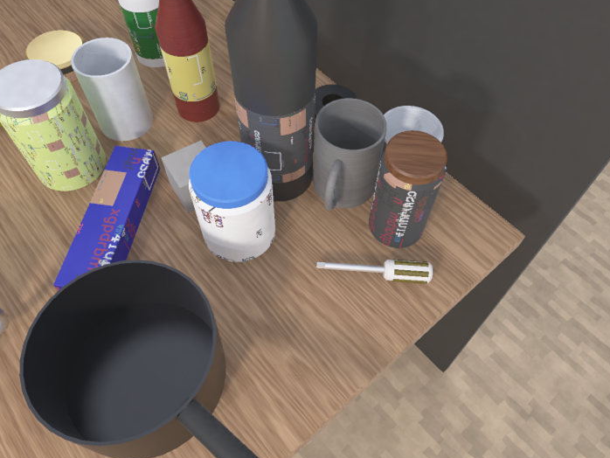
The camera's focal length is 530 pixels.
The estimated depth of the mug located at (350, 164) from the camera is 60 cm.
In camera coordinates, the pot located at (133, 367) has a depth of 56 cm.
Seen from the camera, the bottle located at (184, 45) lies at a depth of 63 cm.
Of the surface at (102, 92) and the surface at (53, 46), the shallower in depth is the surface at (102, 92).
From the lens, the surface at (72, 363) is about 56 cm away.
